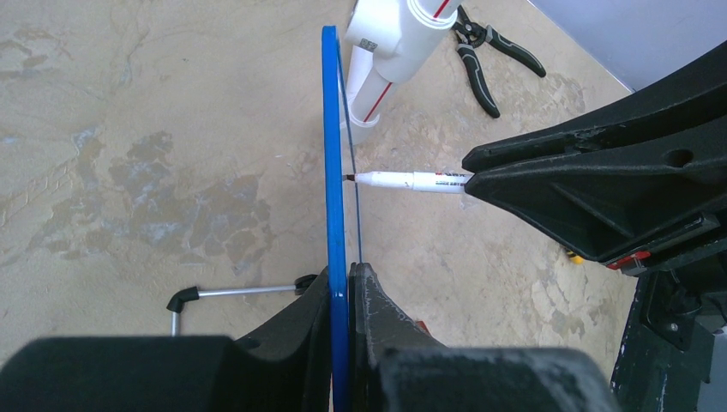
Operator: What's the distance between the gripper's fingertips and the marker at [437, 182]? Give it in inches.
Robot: 2.5
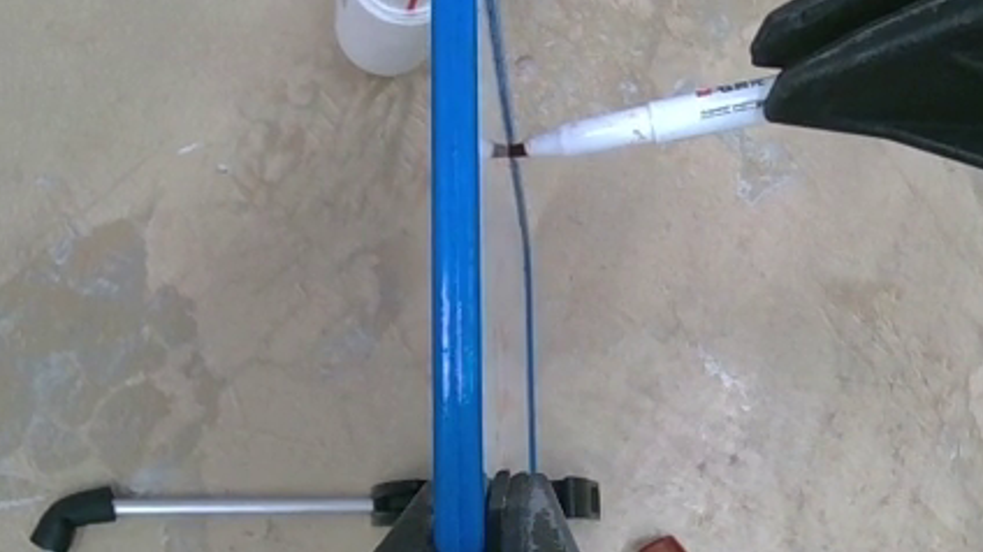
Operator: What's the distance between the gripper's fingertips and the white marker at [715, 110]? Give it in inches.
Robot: 4.3
